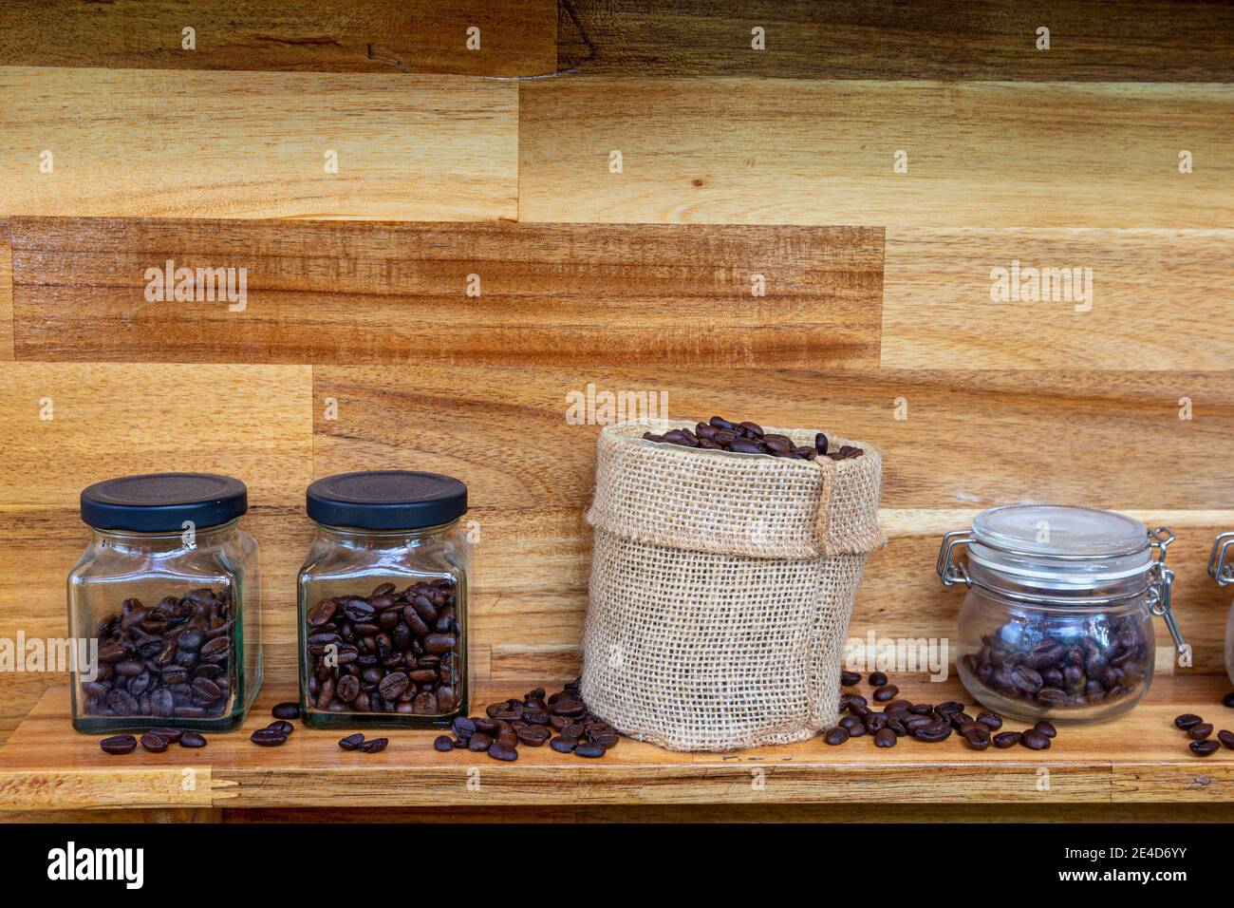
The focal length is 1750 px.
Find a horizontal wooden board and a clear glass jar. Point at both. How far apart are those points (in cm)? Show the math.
Horizontal wooden board: at (439, 292), depth ~ 66.9 cm
Clear glass jar: at (164, 607), depth ~ 61.7 cm
Offset in the image plane ~ 14.7 cm
Depth offset = 66.9 - 61.7 = 5.2 cm
Distance = sqrt(offset in the image plane**2 + depth offset**2) = sqrt(14.7**2 + 5.2**2) = 15.6 cm
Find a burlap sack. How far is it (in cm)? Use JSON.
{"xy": [723, 588], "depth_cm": 61.4}
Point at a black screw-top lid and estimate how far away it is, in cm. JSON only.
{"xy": [163, 501], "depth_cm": 60.8}
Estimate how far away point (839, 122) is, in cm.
67.3
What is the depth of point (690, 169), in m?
0.671
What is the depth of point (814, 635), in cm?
62.7
